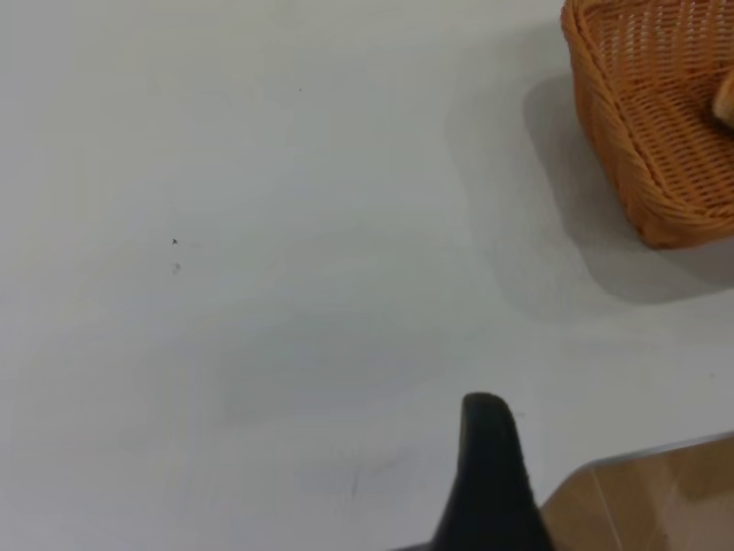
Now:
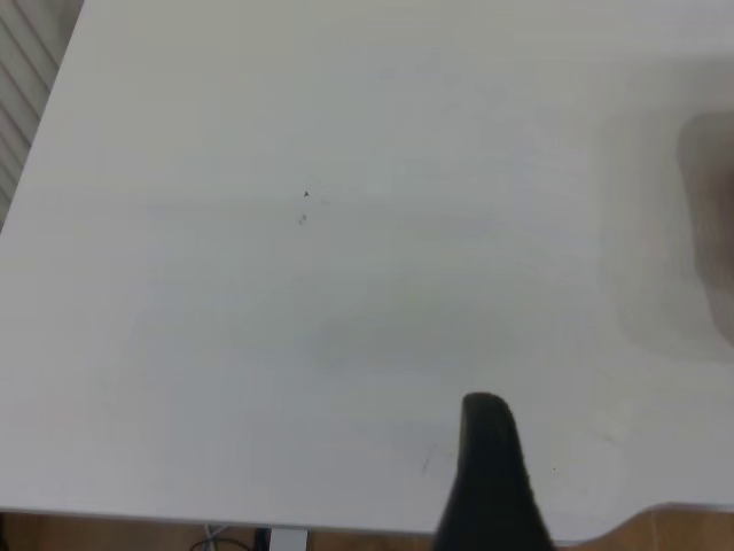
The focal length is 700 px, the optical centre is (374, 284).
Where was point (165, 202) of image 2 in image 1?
[22, 283]
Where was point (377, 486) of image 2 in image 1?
[311, 522]
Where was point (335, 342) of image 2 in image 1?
[236, 387]
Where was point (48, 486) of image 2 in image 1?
out of view
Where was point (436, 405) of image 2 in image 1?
[352, 425]
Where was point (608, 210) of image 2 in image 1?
[473, 193]
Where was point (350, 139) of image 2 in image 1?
[206, 175]
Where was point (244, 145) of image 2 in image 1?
[95, 204]
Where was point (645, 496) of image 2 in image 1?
[566, 461]
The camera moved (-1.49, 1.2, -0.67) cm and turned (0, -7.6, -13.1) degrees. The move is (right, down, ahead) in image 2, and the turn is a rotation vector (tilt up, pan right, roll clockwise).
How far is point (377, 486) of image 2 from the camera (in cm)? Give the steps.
In image 1: (311, 522)
Lens distortion: small
Without the rotation = (311, 522) rotated by (0, 7.6, 13.1) degrees = (351, 510)
Shift in x = 351 - 377 = -26 px
Pixels from centre = 351 - 374 = -23 px
Depth = (focal length × move right - pixels from centre × move ahead) / shift = (700 × (-1.49) - (-23) × (-0.67)) / (-26) = (-1043 - 15.41) / (-26) = -1058.41 / (-26) = 40.7 cm
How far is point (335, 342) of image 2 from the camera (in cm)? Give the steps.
In image 1: (236, 387)
Lens distortion: small
Without the rotation = (236, 387) rotated by (0, 7.6, 13.1) degrees = (311, 362)
Shift in x = 311 - 335 = -24 px
Pixels from centre = 311 - 374 = -63 px
Depth = (focal length × move right - pixels from centre × move ahead) / shift = (700 × (-1.49) - (-63) × (-0.67)) / (-24) = (-1043 - 42.21) / (-24) = -1085.21 / (-24) = 45.2 cm
